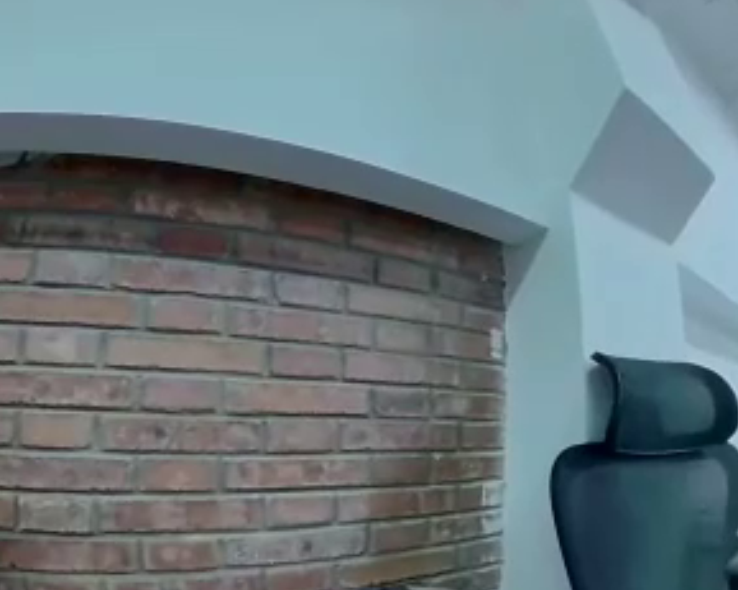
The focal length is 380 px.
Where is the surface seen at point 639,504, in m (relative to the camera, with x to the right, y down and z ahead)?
(0.397, 0.281, 0.430)

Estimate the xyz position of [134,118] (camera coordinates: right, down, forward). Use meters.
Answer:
(-0.294, -0.238, 0.451)

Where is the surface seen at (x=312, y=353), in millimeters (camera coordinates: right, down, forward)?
(-88, 91, 595)

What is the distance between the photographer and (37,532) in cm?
35.7

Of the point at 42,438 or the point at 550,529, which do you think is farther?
the point at 550,529

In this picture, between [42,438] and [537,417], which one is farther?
[537,417]

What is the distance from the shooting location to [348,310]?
641 millimetres

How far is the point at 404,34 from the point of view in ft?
2.27

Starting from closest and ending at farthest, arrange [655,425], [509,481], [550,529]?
[655,425] < [550,529] < [509,481]

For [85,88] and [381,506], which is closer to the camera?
[85,88]

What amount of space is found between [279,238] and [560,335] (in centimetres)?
50.4

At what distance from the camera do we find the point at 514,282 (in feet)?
2.54

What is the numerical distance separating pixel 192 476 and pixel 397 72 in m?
0.72

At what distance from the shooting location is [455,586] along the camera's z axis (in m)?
0.57

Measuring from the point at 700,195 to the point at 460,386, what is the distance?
0.73 metres

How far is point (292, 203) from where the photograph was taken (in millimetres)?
652

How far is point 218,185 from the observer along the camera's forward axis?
60.8cm

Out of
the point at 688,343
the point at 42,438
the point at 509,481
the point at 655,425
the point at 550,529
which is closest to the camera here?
the point at 42,438

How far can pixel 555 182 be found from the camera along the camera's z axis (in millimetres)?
709

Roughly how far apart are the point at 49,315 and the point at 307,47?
1.811ft

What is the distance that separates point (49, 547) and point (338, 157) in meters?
0.68

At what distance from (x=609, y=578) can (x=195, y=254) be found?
29.80 inches

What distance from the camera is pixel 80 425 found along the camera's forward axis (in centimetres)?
43.1
